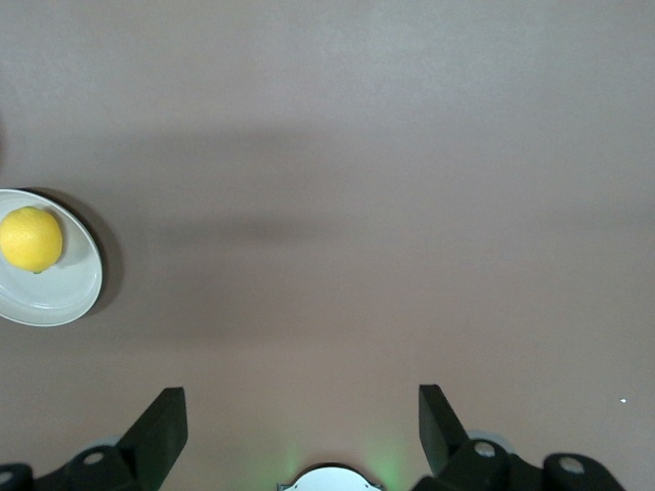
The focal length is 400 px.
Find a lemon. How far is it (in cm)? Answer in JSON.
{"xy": [32, 238], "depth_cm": 49.0}
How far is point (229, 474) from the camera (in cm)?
70.7
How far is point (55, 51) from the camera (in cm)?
45.6
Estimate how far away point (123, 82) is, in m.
0.468
